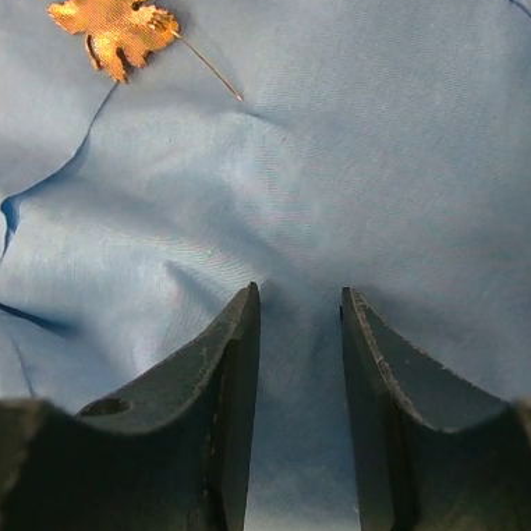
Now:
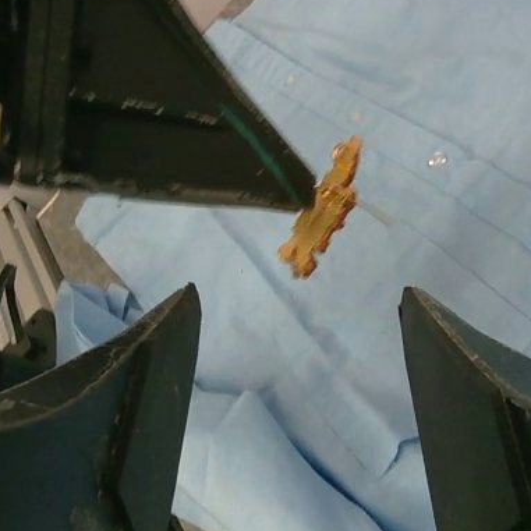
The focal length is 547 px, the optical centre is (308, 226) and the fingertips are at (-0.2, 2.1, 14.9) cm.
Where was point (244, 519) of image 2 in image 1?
out of view
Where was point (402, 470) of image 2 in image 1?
[24, 239]
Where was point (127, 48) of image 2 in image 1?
out of view
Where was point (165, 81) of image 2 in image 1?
out of view
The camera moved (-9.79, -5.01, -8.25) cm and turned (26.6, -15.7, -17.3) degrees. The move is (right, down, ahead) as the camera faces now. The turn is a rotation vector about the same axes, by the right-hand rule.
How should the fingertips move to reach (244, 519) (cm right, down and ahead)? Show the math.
In image 1: out of view, so can't triangulate
Depth by eye ≈ 25.6 cm
Right of the camera ≈ -3.0 cm
Down from the camera ≈ 13.9 cm
Offset = (right, down, depth) - fingertips = (-3.0, 13.9, 25.6) - (-0.2, 2.1, 14.9) = (-2.8, 11.8, 10.7) cm
Would closing now pinch that exact spot? no
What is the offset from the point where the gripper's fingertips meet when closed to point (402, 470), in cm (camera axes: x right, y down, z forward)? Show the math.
In image 1: (24, 239)
Lens distortion: small
With the camera's turn undone = (24, 239) rotated by (-26.6, 15.7, 17.3) degrees = (149, 430)
Disparity in x = 149 - 402 = -253 px
Pixels from centre = 149 - 308 = -159 px
Depth = (focal length * move right - pixels from centre * move ahead) / disparity = (547 * (-9.79) - (-159) * (-8.25)) / (-253) = (-5355.13 - 1311.75) / (-253) = -6666.88 / (-253) = 26.4 cm
Right of the camera = (x - centre x) * depth / focal length = (402 - 308) * 26.4 / 547 = 4.5 cm
Down from the camera = (y - centre y) * depth / focal length = (470 - 226) * 26.4 / 547 = 11.8 cm
Offset = (right, down, depth) - fingertips = (4.5, 11.8, 26.4) - (-0.2, 2.1, 14.9) = (4.7, 9.7, 11.5) cm
Would closing now pinch that exact spot? no
